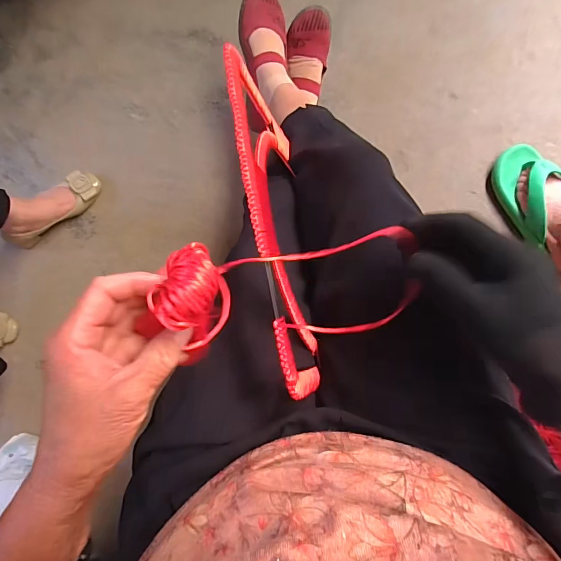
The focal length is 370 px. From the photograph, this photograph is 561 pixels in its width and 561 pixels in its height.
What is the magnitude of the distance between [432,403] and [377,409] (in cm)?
8.6

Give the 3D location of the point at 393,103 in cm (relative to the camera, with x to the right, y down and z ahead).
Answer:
(24.5, -38.5, 83.8)

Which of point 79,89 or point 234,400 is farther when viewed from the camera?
point 79,89

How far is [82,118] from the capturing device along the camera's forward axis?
0.898 meters

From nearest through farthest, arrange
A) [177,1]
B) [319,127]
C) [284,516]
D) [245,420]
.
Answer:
[284,516]
[245,420]
[319,127]
[177,1]

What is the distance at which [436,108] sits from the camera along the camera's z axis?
840 mm

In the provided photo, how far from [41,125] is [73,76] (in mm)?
149

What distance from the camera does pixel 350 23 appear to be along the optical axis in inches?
34.91

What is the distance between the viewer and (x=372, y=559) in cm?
19.8

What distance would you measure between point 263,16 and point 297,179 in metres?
0.422

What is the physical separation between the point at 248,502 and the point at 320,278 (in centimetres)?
22.2

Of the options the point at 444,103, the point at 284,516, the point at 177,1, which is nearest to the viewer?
the point at 284,516

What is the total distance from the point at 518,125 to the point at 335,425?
832 mm

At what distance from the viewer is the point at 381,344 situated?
1.271ft

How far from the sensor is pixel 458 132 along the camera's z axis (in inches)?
33.07

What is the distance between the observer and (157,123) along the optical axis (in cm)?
88.0

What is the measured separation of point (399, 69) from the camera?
2.816 feet

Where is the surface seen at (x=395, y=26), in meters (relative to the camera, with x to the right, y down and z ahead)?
(0.261, -0.579, 0.882)

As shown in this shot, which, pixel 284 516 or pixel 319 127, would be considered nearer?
pixel 284 516

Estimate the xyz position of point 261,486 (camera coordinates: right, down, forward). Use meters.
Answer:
(-0.014, 0.140, 0.244)

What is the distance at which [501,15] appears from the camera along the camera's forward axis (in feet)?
2.908

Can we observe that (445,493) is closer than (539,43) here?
Yes

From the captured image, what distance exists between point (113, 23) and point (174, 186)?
1.523ft
